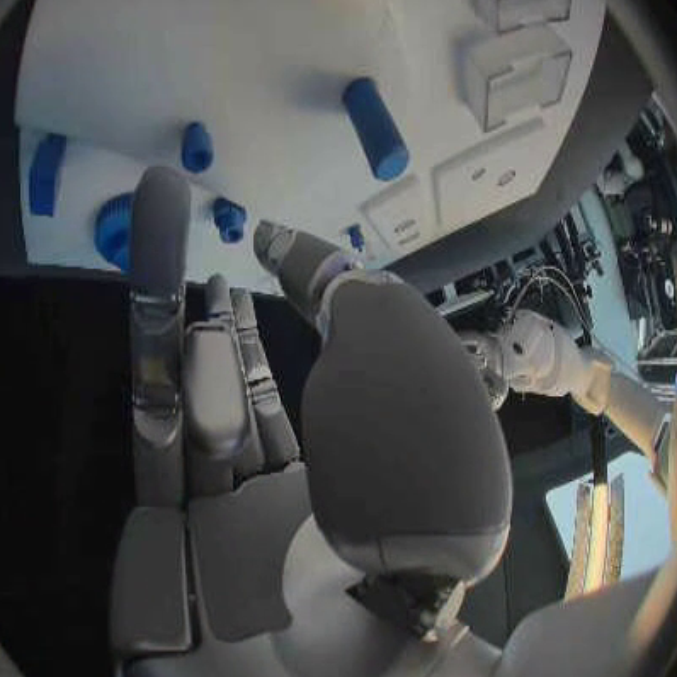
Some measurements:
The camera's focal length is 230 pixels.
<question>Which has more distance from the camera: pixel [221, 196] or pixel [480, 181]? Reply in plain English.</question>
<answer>Of the pair pixel [480, 181] and pixel [221, 196], the one farther out is pixel [480, 181].</answer>
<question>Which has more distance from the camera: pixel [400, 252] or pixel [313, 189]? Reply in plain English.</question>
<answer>Of the pair pixel [313, 189] and pixel [400, 252], the one farther out is pixel [400, 252].</answer>
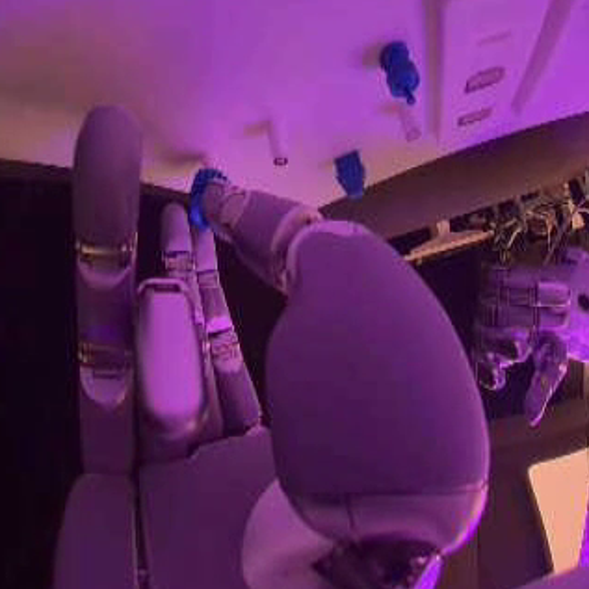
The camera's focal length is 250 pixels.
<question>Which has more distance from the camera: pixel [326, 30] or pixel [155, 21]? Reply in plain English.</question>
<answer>Of the pair pixel [155, 21] and pixel [326, 30], the one farther out is pixel [326, 30].</answer>
